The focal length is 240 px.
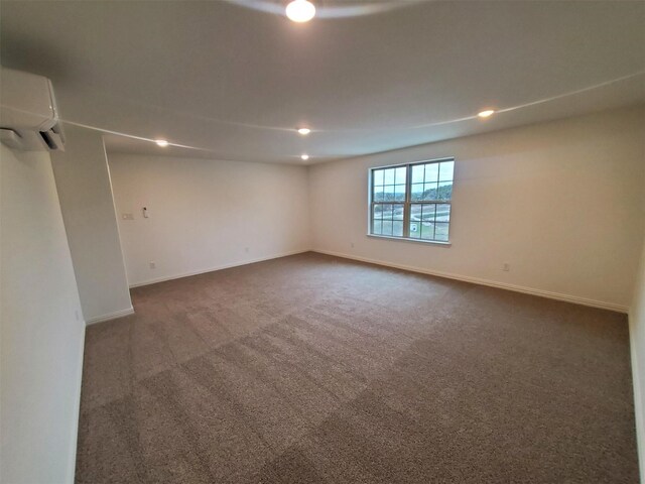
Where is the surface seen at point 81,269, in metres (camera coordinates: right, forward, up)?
(-2.82, 2.84, -0.32)

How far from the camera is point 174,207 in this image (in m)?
4.50

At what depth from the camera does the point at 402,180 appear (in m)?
4.66

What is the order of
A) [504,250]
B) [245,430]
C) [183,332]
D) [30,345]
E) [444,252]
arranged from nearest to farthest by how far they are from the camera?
[30,345], [245,430], [183,332], [504,250], [444,252]

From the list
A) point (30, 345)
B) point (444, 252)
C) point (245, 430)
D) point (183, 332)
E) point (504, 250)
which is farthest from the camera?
point (444, 252)

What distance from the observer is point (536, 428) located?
148 centimetres

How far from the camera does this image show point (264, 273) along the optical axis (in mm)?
4711

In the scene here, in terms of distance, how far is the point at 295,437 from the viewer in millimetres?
1447

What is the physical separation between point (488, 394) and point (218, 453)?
70.9 inches

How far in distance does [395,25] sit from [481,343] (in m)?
2.59

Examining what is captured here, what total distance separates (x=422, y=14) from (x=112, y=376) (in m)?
3.25

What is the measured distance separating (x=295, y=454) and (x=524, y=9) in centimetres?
257

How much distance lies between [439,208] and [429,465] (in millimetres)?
3690

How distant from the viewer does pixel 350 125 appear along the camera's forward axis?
9.36 ft

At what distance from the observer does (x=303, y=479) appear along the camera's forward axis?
123cm

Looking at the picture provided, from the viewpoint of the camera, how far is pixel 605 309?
285cm

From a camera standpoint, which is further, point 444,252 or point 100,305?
point 444,252

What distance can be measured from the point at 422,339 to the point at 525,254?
7.06 ft

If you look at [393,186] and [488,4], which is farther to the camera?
[393,186]

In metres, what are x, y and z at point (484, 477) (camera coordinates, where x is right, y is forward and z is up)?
(0.81, 1.22, -1.18)

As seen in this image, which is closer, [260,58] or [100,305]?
[260,58]

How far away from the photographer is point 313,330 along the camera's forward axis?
262 centimetres

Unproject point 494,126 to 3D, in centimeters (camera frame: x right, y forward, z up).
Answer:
(223, 316, 150)
